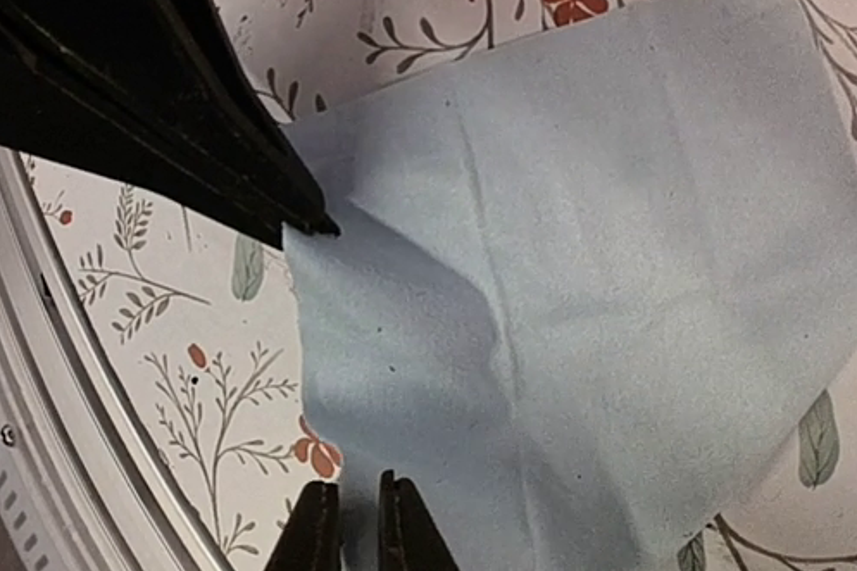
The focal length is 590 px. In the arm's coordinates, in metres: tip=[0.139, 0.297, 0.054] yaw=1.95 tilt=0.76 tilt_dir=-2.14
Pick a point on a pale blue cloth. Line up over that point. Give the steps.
Pale blue cloth: at (606, 266)
Where the gripper would land: (446, 444)
Gap right in the picture ≈ 0.039 m
Gap up in the picture ≈ 0.041 m
Picture right, in the arm's axes = (cos(yaw), sin(yaw)) = (cos(1.95), sin(1.95)) = (-0.370, 0.929)
Picture up, in the arm's axes = (-sin(yaw), cos(yaw)) = (-0.929, -0.370)
Move = gap right * picture right + gap up * picture up = 0.039 * (-0.370, 0.929) + 0.041 * (-0.929, -0.370) = (-0.053, 0.021) m
New position = tip + move = (0.139, 0.297) + (-0.053, 0.021) = (0.086, 0.318) m
Distance to move = sqrt((-0.053)^2 + 0.021^2) = 0.057 m
Lined up before moving (within 0.02 m)? 0.057 >= 0.02, so no
